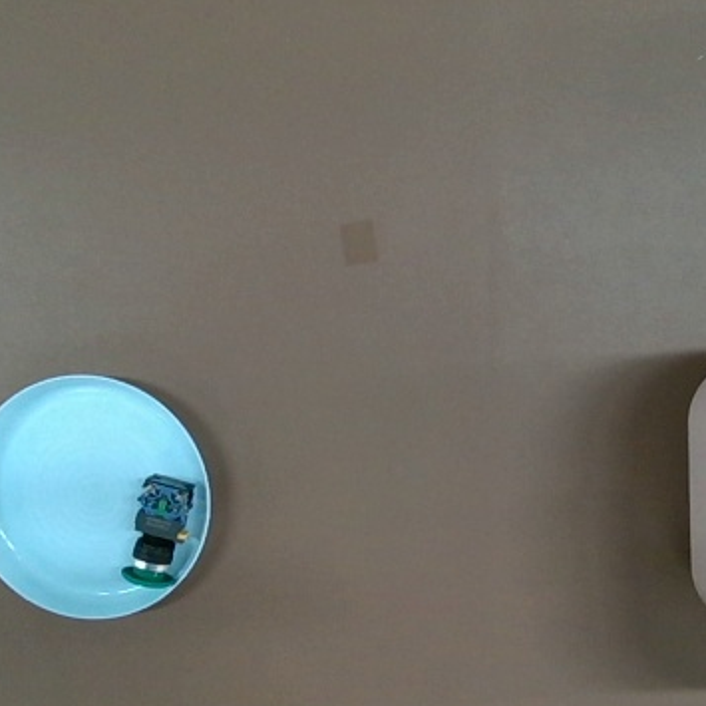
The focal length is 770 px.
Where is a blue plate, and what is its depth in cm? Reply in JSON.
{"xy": [64, 452], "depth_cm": 58.0}
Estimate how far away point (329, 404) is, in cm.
56.8
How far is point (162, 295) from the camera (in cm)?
56.3
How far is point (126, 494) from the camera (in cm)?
58.2
